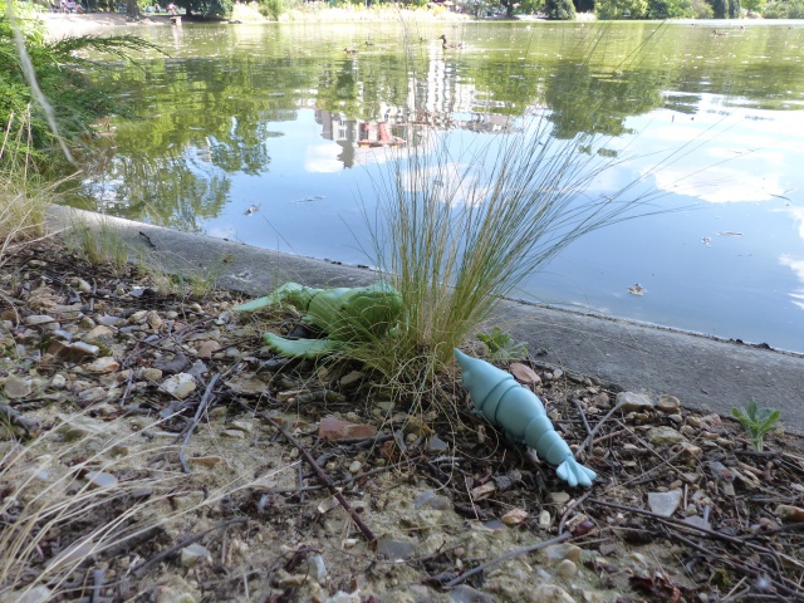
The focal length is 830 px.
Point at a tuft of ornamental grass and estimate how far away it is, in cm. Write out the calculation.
Position in the image: (478, 231)
Edges: (354, 354), (586, 136)
Size in the image = √((586 - 354)² + (354 - 136)²) = 318 px
True size ≈ 30.0 cm
Distance from the camera = focal length · true size / size in the image = 830 · 30.0 / 318 = 78.3 cm
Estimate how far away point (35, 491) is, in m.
0.63
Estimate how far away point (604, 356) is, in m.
0.87
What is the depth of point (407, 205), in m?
0.80
